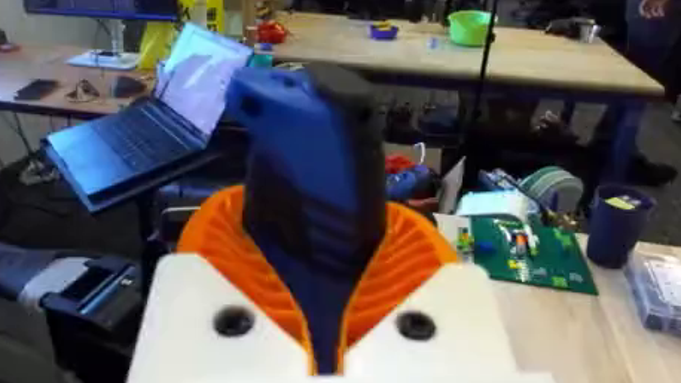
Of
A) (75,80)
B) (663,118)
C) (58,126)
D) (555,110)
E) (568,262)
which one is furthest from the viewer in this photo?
(663,118)

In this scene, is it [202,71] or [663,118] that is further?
[663,118]

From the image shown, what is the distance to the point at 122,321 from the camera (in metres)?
0.369

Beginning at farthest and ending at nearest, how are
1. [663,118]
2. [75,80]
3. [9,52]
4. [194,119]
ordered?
[663,118]
[9,52]
[75,80]
[194,119]

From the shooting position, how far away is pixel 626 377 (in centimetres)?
63.4

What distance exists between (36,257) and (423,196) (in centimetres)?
83.2

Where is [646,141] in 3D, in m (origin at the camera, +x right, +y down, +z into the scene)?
(1.949, -0.323, 3.591)

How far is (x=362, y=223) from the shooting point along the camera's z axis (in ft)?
0.527

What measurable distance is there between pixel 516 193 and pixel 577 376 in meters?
0.458

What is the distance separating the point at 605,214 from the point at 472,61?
1.580 metres

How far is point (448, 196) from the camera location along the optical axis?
112.1 centimetres

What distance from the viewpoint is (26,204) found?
8.084 feet

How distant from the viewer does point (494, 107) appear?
273.7 centimetres

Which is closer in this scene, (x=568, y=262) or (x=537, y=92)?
(x=568, y=262)

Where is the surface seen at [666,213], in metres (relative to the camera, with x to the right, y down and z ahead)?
(1.597, 0.103, 2.773)

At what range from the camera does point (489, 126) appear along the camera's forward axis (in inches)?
99.81

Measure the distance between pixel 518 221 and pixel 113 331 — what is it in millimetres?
716

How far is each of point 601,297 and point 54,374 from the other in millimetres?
667

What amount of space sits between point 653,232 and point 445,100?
1.324m

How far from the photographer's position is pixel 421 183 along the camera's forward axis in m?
1.133

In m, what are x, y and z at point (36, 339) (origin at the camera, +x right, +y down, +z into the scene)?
(-0.225, 0.110, 0.394)

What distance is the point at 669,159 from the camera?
3.366 m

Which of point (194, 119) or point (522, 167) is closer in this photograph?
point (194, 119)
